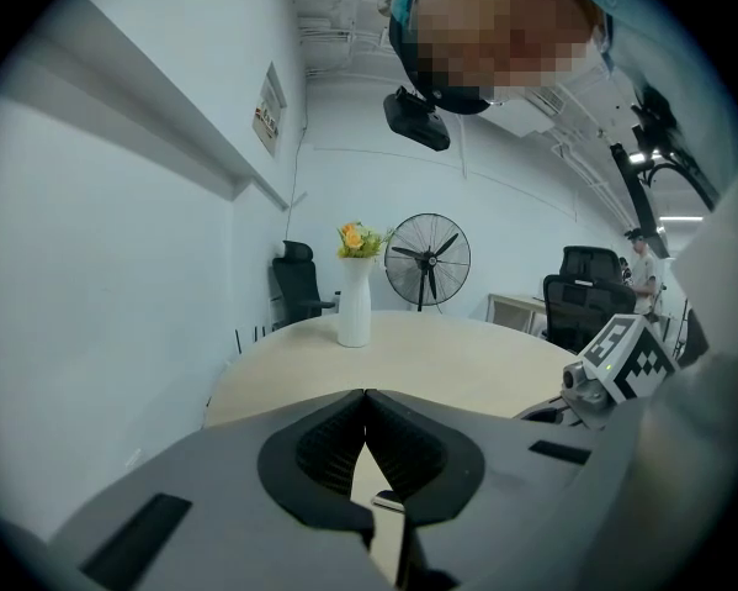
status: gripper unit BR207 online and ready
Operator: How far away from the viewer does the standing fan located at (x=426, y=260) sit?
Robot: 1.59 metres
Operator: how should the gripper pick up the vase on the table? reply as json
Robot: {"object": "vase", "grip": "gently around the body", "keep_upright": true, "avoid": "squeezing hard or crushing the flowers"}
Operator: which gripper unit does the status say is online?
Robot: the status says unit BR207 is online.
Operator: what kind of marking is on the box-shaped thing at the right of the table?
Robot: it has black and white square patterns that look like fiducial markers.
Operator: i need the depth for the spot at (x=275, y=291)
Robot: 1.51 metres
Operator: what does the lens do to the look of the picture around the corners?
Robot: the corners go dark and the view is curved, like a wide fisheye lens.
